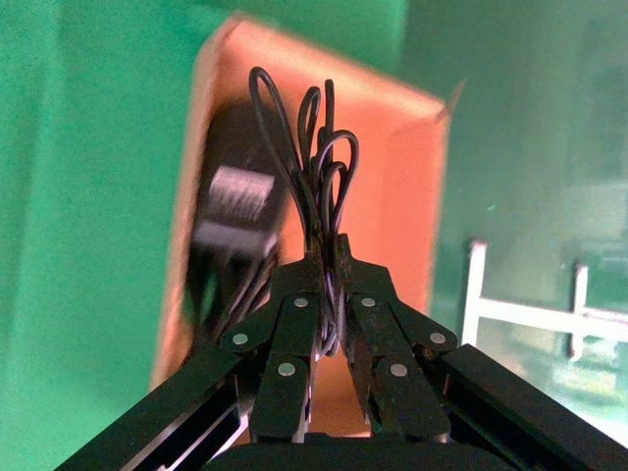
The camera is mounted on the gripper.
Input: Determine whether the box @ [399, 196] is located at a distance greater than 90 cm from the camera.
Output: No
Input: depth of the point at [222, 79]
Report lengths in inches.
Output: ~11.2 in
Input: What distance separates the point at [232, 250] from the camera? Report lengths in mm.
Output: ~289 mm
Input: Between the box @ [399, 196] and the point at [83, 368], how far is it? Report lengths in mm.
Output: ~273 mm
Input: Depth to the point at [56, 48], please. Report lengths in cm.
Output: ~23.8 cm
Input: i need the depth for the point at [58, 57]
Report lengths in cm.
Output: ~23.8 cm
